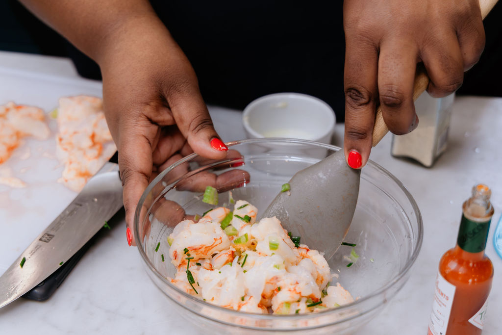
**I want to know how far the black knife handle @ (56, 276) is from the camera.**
51.9 centimeters.

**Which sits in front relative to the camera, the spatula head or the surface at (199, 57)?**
The spatula head.

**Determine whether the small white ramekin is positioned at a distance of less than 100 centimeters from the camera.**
Yes.

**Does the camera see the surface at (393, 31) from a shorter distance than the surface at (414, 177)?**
Yes.

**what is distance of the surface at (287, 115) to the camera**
64.7 centimeters.

